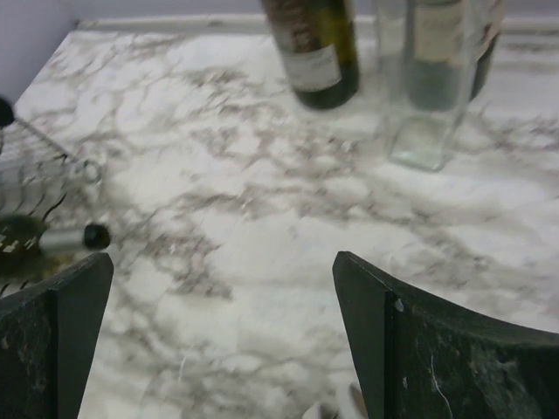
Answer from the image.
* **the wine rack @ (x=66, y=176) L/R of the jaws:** left
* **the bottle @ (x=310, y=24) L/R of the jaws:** right
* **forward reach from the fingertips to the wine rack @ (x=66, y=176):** 26.9 cm
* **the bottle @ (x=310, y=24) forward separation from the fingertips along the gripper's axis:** 23.5 cm
